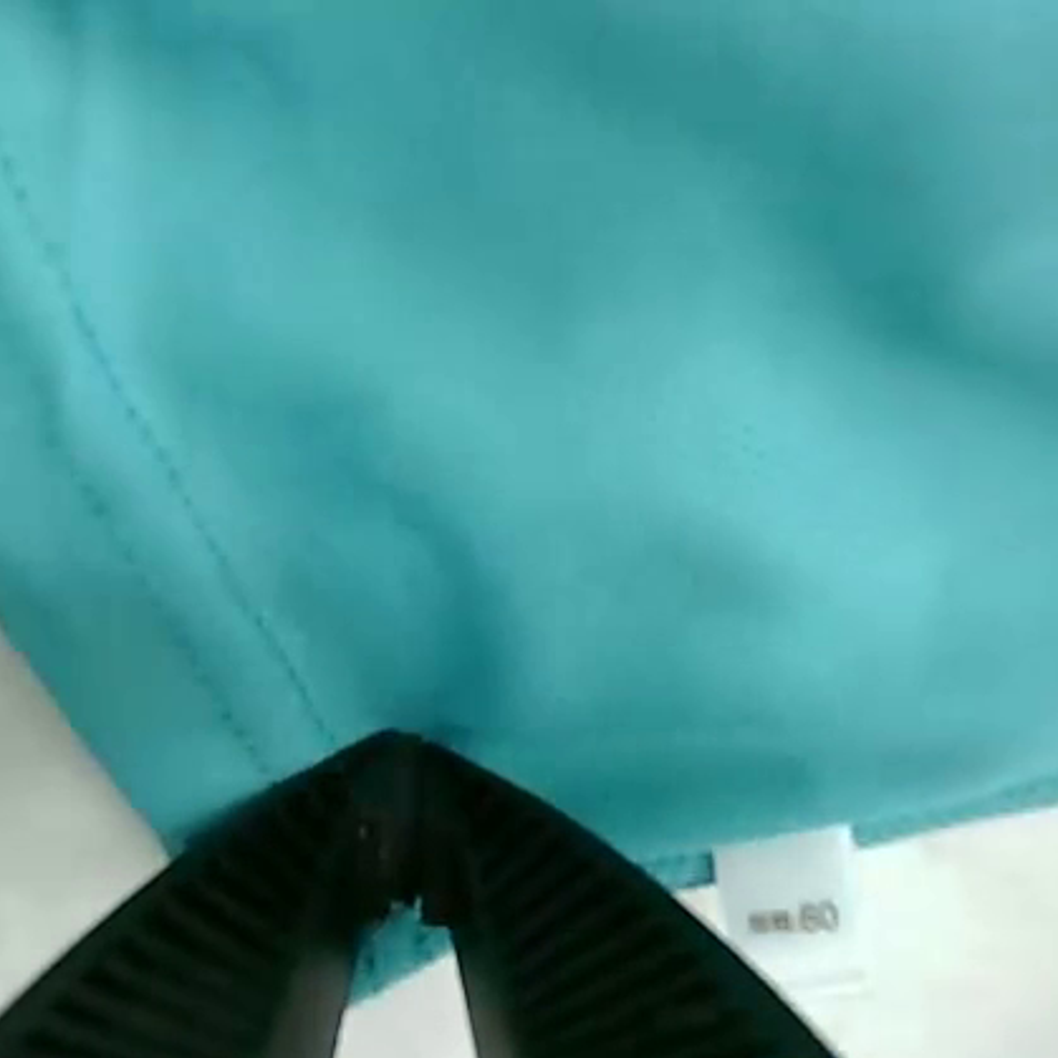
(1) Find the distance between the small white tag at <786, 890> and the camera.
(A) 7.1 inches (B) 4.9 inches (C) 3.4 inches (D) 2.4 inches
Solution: B
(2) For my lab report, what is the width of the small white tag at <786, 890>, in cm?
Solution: 1.4 centimetres
